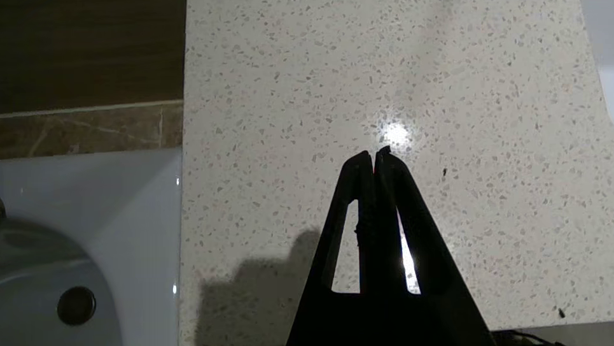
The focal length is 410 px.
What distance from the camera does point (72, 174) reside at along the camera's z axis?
1.839ft

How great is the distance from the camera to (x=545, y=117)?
292 mm

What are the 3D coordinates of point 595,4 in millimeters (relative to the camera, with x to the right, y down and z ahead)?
(349, -205, 470)

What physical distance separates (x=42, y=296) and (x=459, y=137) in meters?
0.97

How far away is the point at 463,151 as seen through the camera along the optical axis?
0.29 m

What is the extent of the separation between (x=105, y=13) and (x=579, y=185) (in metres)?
0.44

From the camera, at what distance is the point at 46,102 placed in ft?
1.90

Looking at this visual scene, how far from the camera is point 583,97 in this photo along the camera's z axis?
0.29 meters

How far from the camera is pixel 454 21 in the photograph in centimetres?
32.0

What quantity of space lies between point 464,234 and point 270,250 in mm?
135

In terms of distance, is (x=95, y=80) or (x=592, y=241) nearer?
(x=592, y=241)

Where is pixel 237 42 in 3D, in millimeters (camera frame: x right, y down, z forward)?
(-54, -103, 332)

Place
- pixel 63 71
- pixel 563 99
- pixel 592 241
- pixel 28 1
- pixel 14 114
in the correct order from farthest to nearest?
pixel 14 114, pixel 63 71, pixel 28 1, pixel 563 99, pixel 592 241

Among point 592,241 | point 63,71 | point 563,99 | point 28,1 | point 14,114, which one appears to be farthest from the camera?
point 14,114

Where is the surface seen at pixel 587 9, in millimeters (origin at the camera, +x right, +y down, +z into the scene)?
(337, -196, 468)

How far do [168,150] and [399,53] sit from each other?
357 millimetres

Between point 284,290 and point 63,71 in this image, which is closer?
point 284,290

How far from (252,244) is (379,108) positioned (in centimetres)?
13.6

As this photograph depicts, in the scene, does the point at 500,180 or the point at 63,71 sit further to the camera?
the point at 63,71

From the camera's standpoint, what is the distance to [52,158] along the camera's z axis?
22.37 inches

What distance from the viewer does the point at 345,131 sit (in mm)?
304

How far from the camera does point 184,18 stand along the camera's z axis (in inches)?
16.83

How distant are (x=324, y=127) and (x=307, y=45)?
2.77 inches
